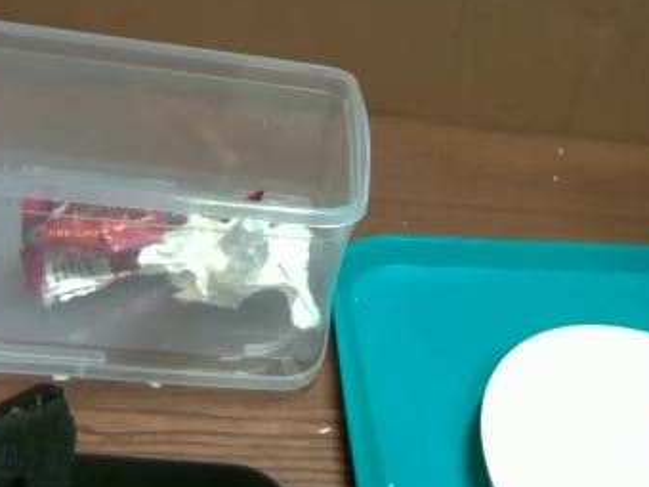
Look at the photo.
Horizontally, the white dish near (588, 382) is offset from the gripper to the right.
The lateral move that lines the hand up with the teal tray near (443, 300) is 0.044 m right.
The axial distance from the jaws to the teal tray near (443, 300) is 0.247 m.
